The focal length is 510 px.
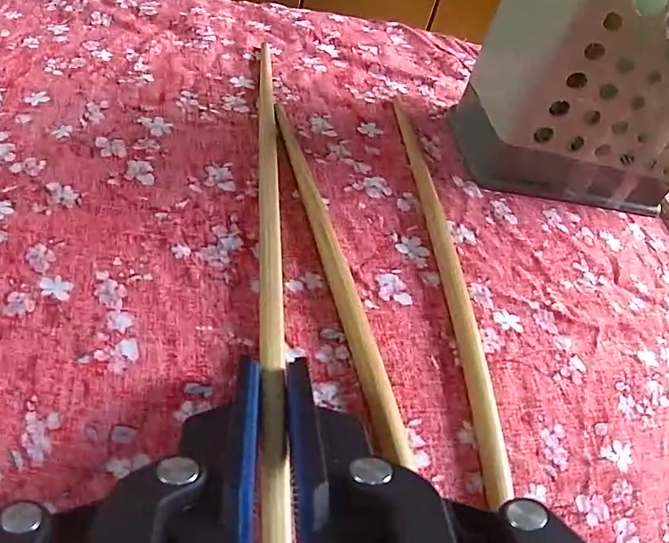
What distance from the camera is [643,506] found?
5.20 inches

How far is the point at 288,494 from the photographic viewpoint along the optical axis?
0.369 ft

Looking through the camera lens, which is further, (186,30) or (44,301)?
(186,30)

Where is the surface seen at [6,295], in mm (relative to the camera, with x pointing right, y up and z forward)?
(-95, -8, 124)

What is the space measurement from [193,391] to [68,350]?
0.036 meters

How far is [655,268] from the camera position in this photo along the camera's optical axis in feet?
0.690

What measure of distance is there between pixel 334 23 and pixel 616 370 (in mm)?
236

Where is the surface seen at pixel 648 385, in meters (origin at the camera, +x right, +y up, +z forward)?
(0.122, -0.044, 0.164)

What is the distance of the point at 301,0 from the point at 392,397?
51.39 inches

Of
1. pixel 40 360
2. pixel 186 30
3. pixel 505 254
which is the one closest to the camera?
pixel 40 360

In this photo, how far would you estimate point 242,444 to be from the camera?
89mm

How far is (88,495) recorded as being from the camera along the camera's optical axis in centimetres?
10.0

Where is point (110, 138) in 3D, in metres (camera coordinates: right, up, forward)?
(-0.084, 0.051, 0.172)

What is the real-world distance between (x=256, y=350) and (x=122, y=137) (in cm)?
10.0

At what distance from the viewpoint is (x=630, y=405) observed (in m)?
0.156

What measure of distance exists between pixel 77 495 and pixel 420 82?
23.7 centimetres

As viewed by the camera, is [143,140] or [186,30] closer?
[143,140]

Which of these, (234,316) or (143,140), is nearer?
(234,316)

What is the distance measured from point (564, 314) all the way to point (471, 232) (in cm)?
4.8

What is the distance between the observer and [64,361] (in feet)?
0.387

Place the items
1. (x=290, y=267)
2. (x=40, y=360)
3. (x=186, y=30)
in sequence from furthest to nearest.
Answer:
1. (x=186, y=30)
2. (x=290, y=267)
3. (x=40, y=360)

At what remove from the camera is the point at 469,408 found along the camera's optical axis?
0.465 feet

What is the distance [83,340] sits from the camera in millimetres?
123
